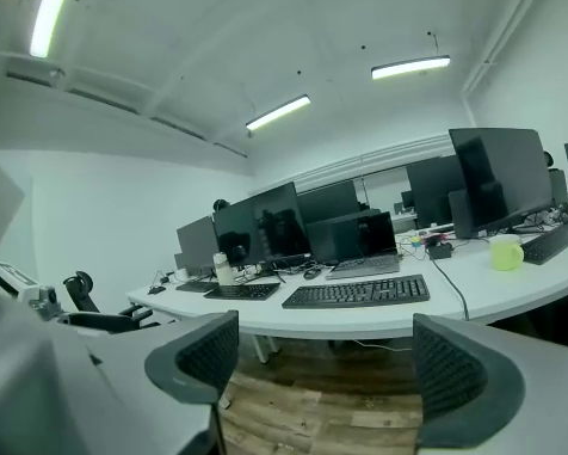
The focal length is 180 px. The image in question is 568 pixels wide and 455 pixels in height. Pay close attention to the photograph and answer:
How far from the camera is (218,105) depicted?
3.013 metres

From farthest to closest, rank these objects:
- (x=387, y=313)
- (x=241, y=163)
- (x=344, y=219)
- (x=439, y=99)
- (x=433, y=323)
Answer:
(x=241, y=163) > (x=439, y=99) > (x=344, y=219) > (x=387, y=313) > (x=433, y=323)

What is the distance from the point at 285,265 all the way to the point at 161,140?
3314 millimetres

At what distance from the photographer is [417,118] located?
8.719 ft

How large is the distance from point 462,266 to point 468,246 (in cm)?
24.2

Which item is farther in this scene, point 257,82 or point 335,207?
point 257,82

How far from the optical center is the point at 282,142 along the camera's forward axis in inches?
163.23

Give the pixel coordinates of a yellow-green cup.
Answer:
(507, 254)

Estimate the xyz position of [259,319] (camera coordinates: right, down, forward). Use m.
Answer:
(-0.084, 0.289, 0.542)

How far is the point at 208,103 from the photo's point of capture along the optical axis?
2873 millimetres

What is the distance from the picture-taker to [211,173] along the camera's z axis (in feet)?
12.053

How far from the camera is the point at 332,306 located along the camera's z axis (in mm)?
478

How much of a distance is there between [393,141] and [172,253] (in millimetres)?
4474

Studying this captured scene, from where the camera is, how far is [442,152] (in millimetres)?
2598

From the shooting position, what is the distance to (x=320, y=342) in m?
1.421

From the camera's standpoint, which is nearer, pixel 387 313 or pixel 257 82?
pixel 387 313

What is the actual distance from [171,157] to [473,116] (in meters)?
5.874

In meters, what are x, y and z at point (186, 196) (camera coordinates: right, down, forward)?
(-1.742, -0.539, 3.093)
